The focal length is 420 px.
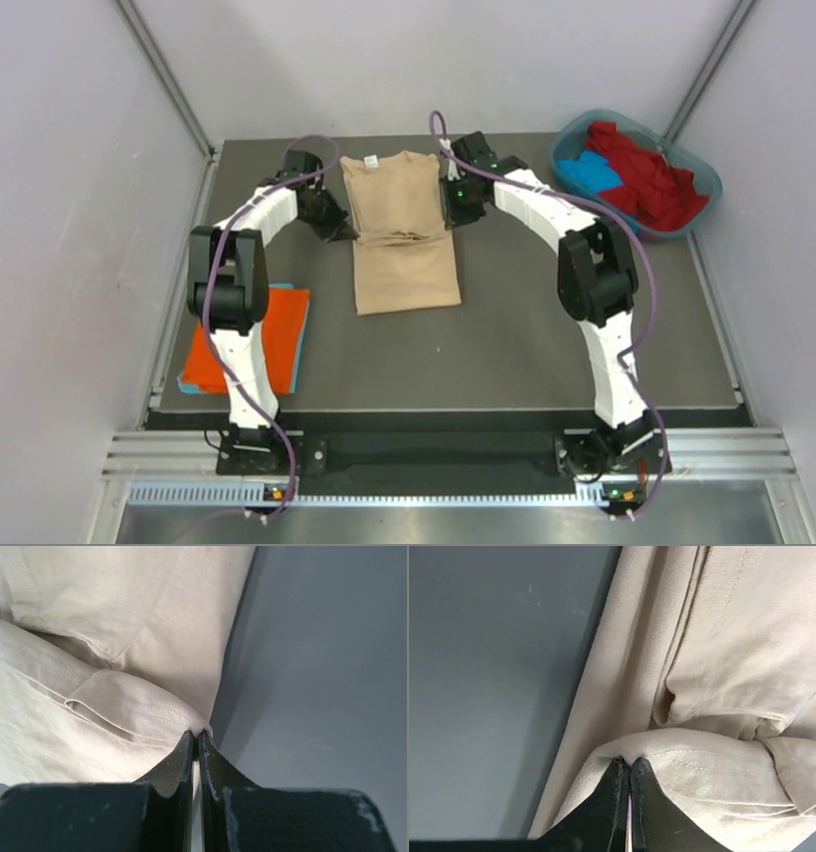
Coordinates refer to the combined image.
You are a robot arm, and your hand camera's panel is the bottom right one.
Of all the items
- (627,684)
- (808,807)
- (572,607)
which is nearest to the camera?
(572,607)

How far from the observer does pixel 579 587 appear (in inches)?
5.57

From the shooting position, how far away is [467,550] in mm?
119

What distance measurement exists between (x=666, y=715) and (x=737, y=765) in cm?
5.0

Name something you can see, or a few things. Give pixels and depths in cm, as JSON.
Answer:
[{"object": "beige cloth", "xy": [762, 587], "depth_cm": 16.6}]

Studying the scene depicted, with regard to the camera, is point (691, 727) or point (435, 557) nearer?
point (435, 557)

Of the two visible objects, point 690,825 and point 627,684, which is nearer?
point 690,825

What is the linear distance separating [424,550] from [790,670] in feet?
0.560

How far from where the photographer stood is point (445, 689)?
139mm

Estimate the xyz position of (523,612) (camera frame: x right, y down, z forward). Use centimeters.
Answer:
(-2.9, -2.8, 13.7)

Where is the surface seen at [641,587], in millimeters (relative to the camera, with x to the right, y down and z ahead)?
(10, -38, 145)

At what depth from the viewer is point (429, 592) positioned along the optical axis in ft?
0.395

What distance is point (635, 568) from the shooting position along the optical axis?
0.140 metres

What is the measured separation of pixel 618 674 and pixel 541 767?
0.055 m

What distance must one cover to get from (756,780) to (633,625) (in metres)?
0.112

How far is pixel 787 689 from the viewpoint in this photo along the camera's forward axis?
211 millimetres

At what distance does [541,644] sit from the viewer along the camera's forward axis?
0.482ft

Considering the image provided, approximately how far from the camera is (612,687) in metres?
0.164
